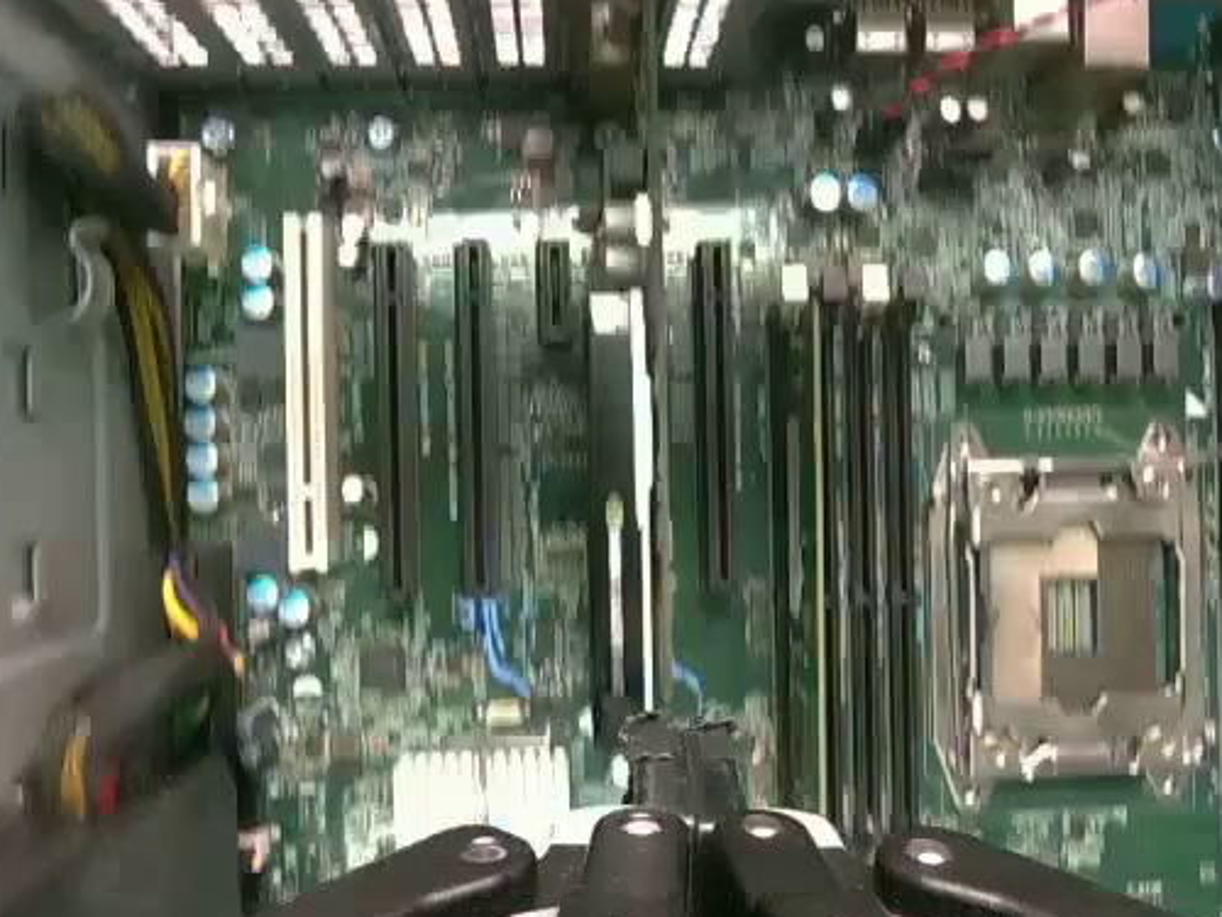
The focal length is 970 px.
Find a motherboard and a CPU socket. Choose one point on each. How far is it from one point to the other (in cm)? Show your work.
Motherboard: at (827, 438), depth ≈ 24.9 cm
CPU socket: at (1064, 561), depth ≈ 25.2 cm
Offset in the image plane ≈ 7.1 cm
Depth offset = 25.2 − 24.9 = 0.3 cm
Straight-line distance = √(offset in the image plane² + depth offset²) = √(7.1² + 0.3²) = 7.1 cm
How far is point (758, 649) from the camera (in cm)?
24.9
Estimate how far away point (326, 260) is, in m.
0.234
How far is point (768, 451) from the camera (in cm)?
25.0
